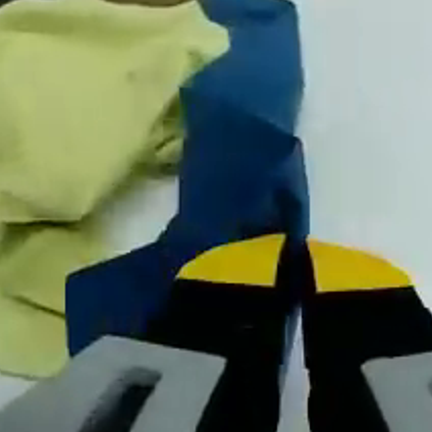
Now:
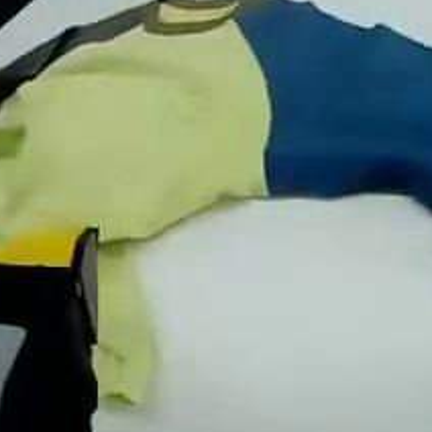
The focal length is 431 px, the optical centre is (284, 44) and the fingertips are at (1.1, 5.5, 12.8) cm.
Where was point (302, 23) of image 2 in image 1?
[270, 16]
